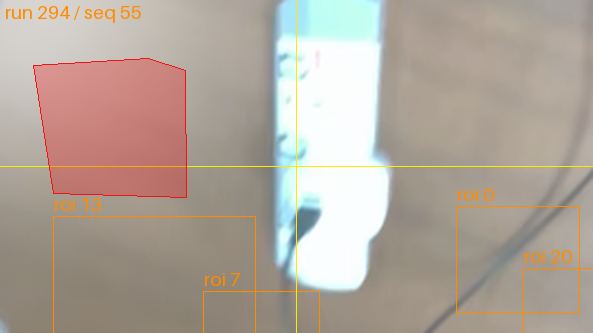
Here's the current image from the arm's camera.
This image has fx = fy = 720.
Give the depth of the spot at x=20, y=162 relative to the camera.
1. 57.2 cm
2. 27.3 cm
1.
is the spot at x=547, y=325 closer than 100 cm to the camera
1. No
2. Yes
2.
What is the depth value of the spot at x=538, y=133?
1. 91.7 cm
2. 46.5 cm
2.
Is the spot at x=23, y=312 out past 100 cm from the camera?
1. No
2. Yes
1.
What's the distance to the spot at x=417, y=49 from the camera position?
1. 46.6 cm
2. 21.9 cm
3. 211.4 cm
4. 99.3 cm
1.
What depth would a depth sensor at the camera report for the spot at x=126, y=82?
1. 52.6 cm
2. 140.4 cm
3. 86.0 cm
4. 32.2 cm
1.
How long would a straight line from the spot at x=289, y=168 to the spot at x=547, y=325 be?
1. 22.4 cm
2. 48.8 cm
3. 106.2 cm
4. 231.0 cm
1.
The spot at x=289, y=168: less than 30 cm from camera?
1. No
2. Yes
1.
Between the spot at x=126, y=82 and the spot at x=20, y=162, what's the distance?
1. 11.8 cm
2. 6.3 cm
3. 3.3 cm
1.
